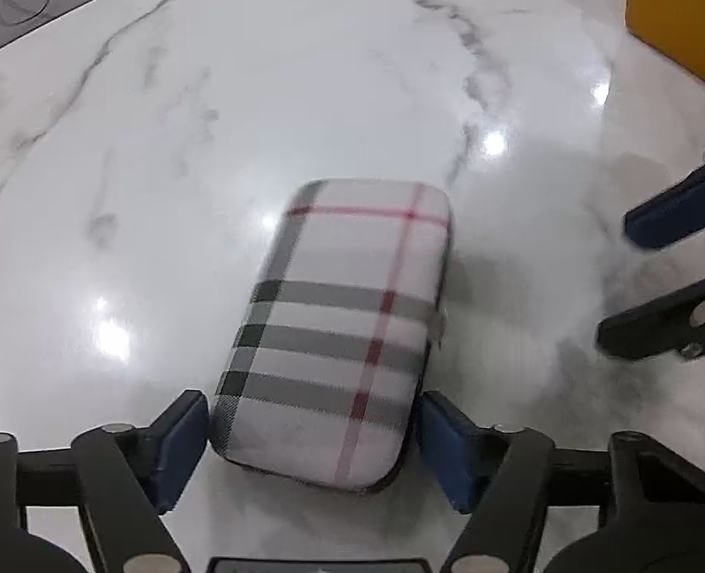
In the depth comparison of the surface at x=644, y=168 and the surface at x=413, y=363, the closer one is the surface at x=413, y=363.
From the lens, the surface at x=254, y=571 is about 5.9 cm away.
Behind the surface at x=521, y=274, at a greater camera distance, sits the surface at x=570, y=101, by 5.1 cm.
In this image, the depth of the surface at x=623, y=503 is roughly 7.0 cm.
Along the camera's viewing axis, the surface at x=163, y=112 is 27.1 cm out.
